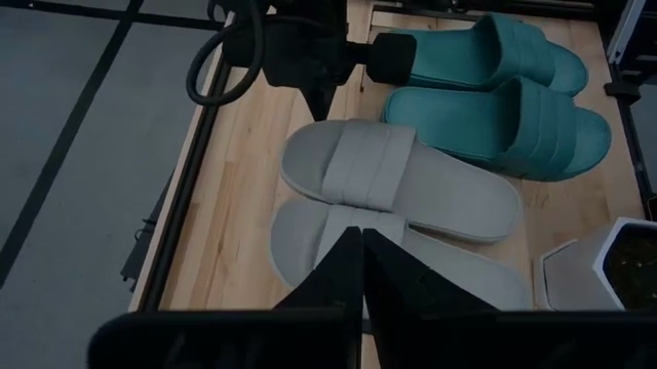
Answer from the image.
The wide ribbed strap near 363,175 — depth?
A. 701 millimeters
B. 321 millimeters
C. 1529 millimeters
B
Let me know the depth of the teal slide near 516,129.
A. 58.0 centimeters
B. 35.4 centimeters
B
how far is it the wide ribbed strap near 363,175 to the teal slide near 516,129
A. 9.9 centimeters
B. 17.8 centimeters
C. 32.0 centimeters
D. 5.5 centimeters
B
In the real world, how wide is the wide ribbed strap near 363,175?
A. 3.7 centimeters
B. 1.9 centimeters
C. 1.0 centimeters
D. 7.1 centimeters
D
